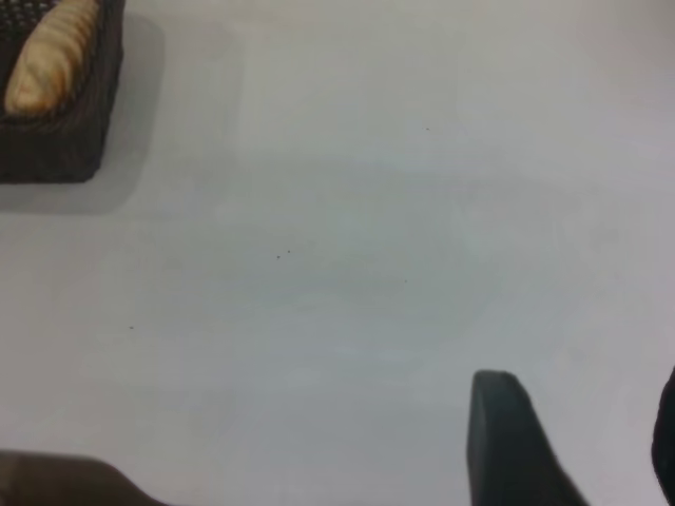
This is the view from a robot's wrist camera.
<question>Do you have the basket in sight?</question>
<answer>Yes.</answer>
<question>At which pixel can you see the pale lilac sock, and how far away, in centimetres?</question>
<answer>I can't answer that: there isn't a pale lilac sock in the photo.</answer>
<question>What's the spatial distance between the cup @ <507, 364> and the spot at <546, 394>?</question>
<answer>No cup in view, so I can't say.</answer>
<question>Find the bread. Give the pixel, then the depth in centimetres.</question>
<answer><51, 55>, 38.4 cm</answer>
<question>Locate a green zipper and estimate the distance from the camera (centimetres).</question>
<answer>I don't see the green zipper anywhere in the frame.</answer>
